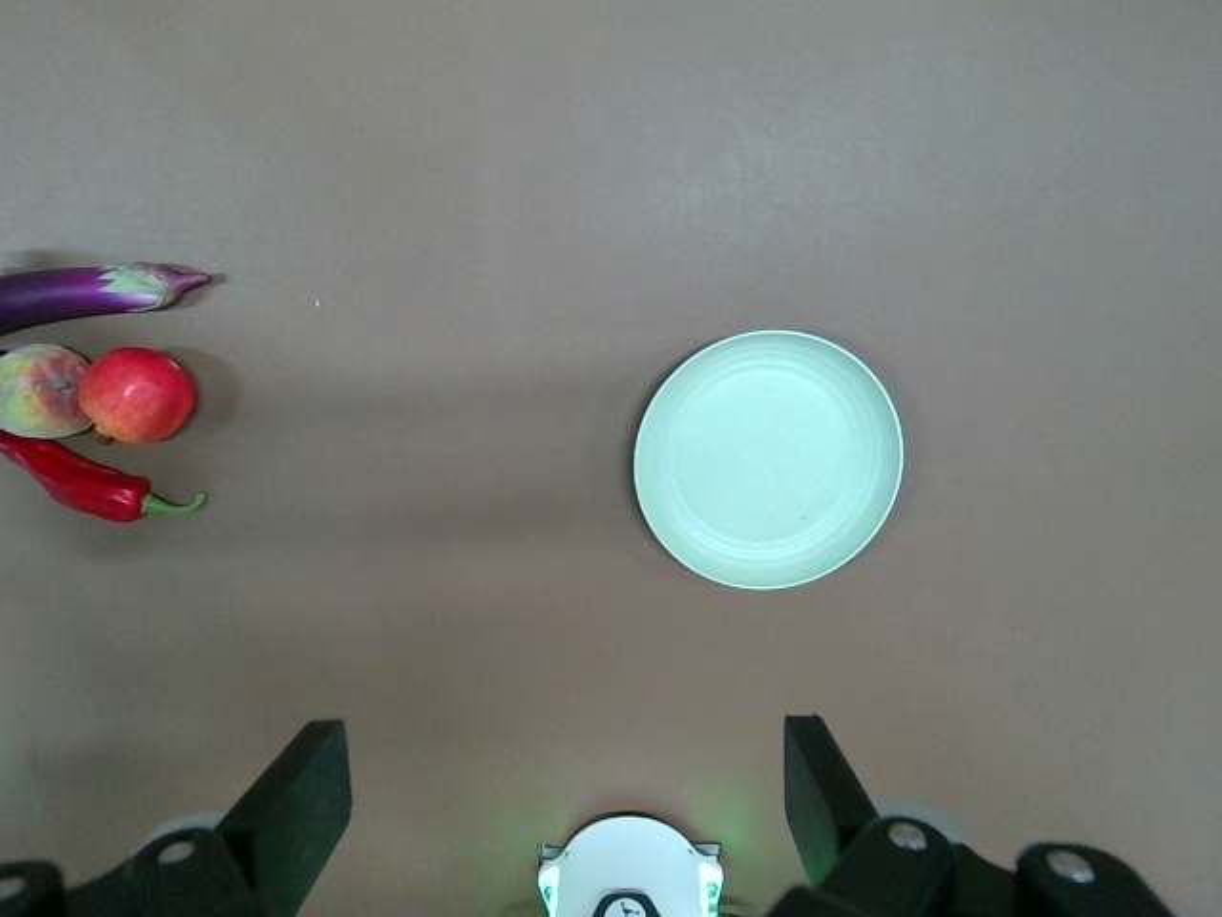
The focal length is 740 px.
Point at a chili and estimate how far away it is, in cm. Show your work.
Position in the image: (86, 486)
Opposite edges: (86, 513), (103, 464)
Apparent span = sqrt((103 - 86)^2 + (513 - 464)^2) = 52 px
Physical span: about 4.5 cm
Depth = focal length * physical span / apparent span = 740 * 4.5 / 52 = 64.0 cm
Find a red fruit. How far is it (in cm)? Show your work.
Position in the image: (138, 396)
Opposite edges: (137, 348), (137, 442)
Apparent span = 442 - 348 = 94 px
Physical span: about 7.5 cm
Depth = focal length * physical span / apparent span = 740 * 7.5 / 94 = 59.0 cm
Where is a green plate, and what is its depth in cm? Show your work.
Position in the image: (770, 440)
Opposite edges: (634, 460), (902, 460)
Apparent span = 902 - 634 = 268 px
Physical span: about 22.5 cm
Depth = focal length * physical span / apparent span = 740 * 22.5 / 268 = 62.1 cm
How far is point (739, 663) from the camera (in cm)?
69.6
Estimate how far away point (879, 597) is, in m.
0.674
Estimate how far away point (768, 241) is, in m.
0.597
